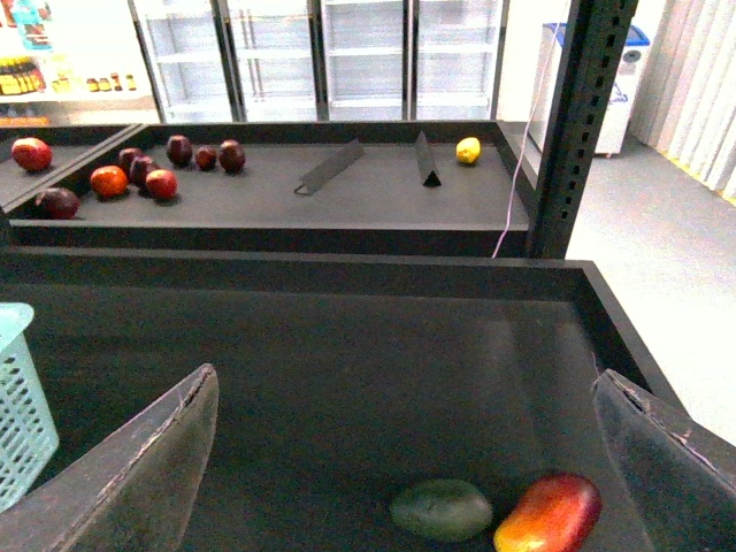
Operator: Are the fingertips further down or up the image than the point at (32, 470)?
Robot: up
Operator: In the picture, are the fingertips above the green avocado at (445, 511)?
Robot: yes
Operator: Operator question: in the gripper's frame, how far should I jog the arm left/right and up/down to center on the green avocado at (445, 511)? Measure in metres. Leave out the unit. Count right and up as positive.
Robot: (0.067, -0.346)
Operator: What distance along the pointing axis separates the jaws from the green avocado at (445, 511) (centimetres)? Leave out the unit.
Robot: 19.6
